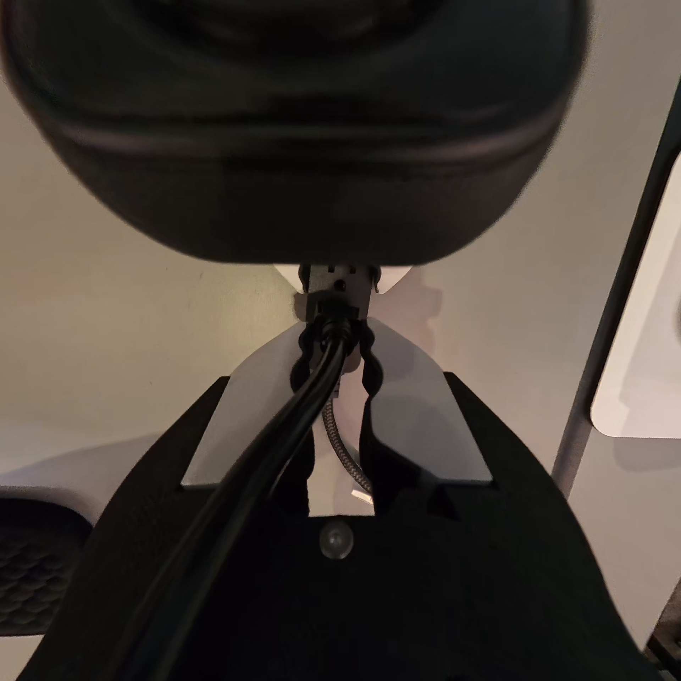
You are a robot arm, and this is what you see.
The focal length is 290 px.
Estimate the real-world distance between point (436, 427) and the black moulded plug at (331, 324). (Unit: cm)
6.6 cm.

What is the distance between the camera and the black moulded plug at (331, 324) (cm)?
12.7 cm.

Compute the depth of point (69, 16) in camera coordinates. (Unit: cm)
3.0 cm.

